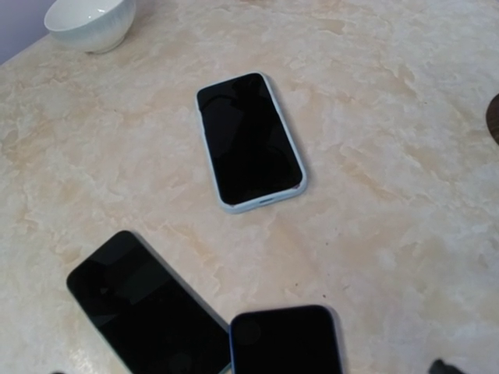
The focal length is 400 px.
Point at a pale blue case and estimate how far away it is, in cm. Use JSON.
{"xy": [263, 200], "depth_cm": 31.8}
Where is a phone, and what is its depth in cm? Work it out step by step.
Location: (151, 319)
Edge pixels: (117, 353), (186, 284)
Span in the image = sqrt((186 - 117)^2 + (353 - 284)^2) = 98 px
Real span: about 7.2 cm
Depth = focal length * real span / span in the image = 400 * 7.2 / 98 = 29.4 cm
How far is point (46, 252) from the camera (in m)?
0.34
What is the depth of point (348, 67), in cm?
39.7
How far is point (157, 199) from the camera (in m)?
0.35
